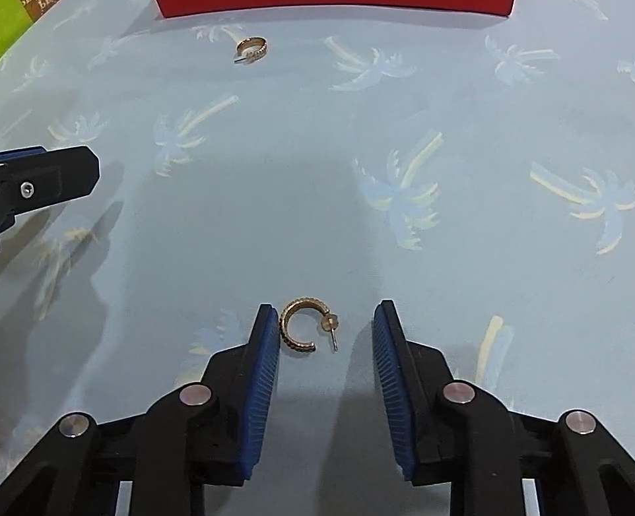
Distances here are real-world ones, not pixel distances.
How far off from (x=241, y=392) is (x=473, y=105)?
155 mm

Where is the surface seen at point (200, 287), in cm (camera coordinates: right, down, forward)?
(-4.2, 1.1, 14.5)

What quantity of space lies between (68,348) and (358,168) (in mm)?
137

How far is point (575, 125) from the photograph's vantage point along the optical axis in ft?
0.510

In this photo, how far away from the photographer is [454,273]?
0.134m

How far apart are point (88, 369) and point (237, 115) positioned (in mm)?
130

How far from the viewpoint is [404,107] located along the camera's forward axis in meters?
0.172

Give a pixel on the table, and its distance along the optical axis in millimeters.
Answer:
(524, 249), 134 millimeters

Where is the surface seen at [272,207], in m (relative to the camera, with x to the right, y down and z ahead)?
(-0.017, -0.019, 0.156)

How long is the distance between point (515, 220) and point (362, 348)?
7.3cm

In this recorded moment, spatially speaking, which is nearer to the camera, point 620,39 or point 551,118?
point 551,118

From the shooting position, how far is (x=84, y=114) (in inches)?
8.08

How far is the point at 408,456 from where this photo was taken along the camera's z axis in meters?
0.072

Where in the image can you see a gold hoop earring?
[303,324]

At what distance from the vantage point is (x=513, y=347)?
12.0cm

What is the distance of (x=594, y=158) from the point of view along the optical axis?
14.6 cm

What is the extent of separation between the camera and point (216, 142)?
17.7cm

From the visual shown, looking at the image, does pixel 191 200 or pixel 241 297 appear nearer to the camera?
pixel 241 297

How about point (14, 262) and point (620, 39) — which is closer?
point (14, 262)
